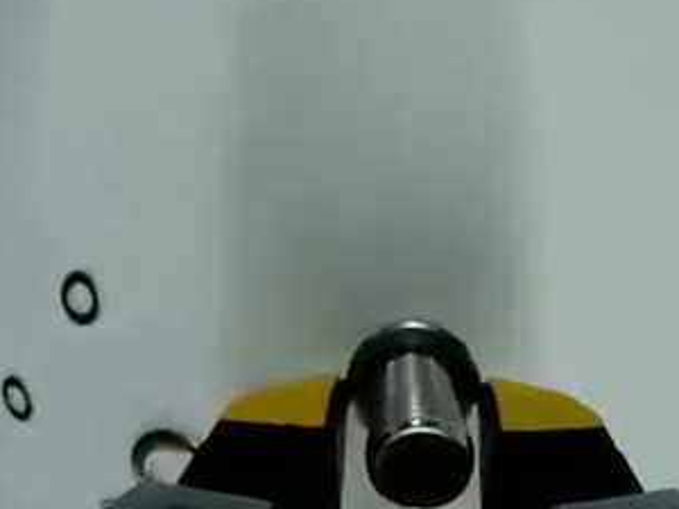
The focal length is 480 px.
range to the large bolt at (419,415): 8 cm
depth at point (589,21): 13 cm
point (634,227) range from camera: 13 cm
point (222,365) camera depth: 15 cm
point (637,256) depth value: 13 cm
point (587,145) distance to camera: 13 cm
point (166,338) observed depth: 15 cm
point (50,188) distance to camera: 15 cm
